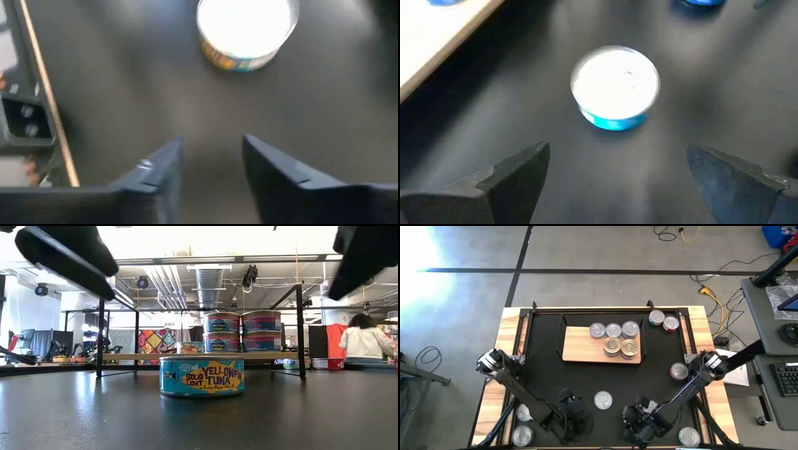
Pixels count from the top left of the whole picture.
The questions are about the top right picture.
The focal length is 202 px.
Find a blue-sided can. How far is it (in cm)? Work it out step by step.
Pixel: (615, 87)
Edge pixels: (591, 123), (634, 50)
Apparent size = sqrt((634 - 591)^2 + (123 - 50)^2) = 85 px
True size: about 8.9 cm
Distance from the camera = focal length * true size / apparent size = 202 * 8.9 / 85 = 21.2 cm
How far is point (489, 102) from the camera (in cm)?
23.7
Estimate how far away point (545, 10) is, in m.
0.29
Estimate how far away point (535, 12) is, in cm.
29.3
